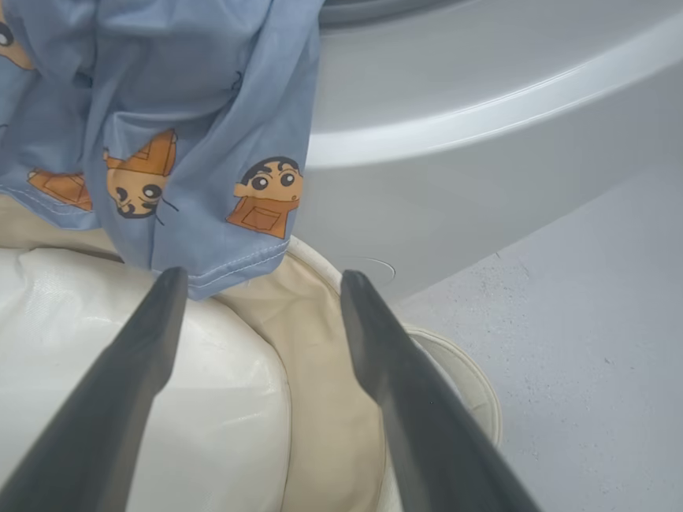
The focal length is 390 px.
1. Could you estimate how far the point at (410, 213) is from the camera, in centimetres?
32
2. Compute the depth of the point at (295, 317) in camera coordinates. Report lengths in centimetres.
32
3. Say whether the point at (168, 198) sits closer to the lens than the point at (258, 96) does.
no
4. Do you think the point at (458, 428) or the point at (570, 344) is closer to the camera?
point at (458, 428)
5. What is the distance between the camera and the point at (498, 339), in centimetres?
62
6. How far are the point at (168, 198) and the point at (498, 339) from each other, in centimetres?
55
